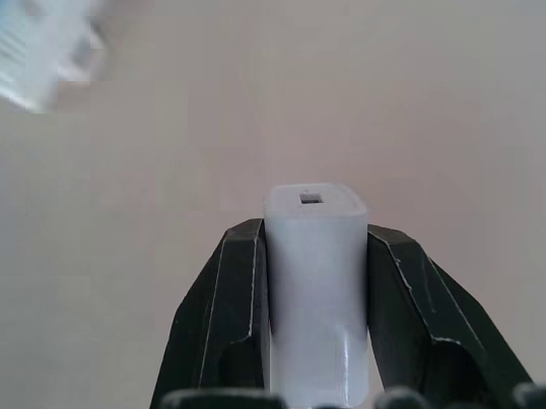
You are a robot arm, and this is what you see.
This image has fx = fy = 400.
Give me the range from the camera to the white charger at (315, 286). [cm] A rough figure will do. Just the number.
8
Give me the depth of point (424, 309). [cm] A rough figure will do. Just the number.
6
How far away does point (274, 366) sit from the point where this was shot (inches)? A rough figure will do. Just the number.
4
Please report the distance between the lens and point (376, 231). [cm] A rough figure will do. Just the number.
9
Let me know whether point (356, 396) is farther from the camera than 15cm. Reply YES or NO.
NO
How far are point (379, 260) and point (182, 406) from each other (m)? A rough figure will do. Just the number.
0.05
